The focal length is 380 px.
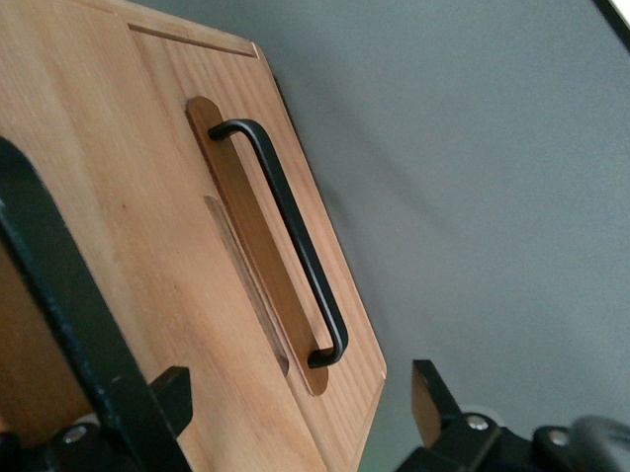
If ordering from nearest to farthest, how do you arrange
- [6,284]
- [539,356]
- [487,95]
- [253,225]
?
[6,284] → [253,225] → [487,95] → [539,356]

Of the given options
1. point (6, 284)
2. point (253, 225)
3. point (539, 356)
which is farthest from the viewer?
point (539, 356)

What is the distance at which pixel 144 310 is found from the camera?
142 mm

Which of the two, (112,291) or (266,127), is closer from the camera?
(112,291)

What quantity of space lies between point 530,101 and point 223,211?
0.782 ft

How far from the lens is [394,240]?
0.350 m

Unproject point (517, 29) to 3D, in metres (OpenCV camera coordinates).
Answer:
(0.146, -0.149, 0.269)

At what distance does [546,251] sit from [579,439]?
0.257 metres

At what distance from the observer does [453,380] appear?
37.1 centimetres

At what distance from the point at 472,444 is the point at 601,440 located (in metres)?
0.031

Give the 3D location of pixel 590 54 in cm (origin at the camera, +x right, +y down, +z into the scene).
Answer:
(19.1, -12.6, 25.9)

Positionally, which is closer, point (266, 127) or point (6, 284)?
point (6, 284)

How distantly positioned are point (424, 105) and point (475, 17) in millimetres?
69

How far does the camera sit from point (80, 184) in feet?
0.440

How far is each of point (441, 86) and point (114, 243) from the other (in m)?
0.264

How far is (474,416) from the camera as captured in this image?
96mm

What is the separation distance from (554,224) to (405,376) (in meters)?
0.203

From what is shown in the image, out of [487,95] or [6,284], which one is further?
[487,95]

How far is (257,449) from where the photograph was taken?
177 mm

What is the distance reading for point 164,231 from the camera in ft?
0.537

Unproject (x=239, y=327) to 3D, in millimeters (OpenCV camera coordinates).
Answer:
(-37, 46, 190)

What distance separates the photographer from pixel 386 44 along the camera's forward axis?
0.993 ft

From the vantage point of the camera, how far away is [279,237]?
26.0cm
